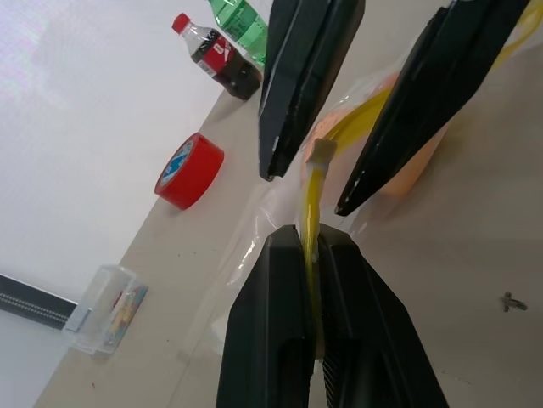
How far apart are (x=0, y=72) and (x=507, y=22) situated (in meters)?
0.83

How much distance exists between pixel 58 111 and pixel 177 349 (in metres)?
0.63

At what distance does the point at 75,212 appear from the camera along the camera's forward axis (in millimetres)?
725

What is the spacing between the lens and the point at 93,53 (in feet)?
2.33

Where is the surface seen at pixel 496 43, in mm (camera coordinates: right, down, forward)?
(49, -36, 73)

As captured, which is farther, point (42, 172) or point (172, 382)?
point (42, 172)

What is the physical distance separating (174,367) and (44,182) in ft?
1.97

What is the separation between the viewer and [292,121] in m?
0.08

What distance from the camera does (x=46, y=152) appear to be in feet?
2.26

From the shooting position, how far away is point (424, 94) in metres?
0.08

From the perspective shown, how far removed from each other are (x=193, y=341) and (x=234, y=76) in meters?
0.41

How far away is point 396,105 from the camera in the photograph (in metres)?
0.08

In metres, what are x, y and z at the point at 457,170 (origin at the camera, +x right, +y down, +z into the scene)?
(0.097, -0.019, 0.174)

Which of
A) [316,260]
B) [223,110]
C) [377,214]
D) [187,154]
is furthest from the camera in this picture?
[223,110]

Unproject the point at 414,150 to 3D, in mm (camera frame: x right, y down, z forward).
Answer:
(36, -14, 85)

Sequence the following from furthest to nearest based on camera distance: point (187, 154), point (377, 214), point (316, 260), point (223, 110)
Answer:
point (223, 110), point (187, 154), point (377, 214), point (316, 260)

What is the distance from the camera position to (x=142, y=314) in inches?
15.80

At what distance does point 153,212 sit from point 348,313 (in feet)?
1.98

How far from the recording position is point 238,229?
331 mm

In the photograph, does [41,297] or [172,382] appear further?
[41,297]

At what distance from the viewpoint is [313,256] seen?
0.259ft
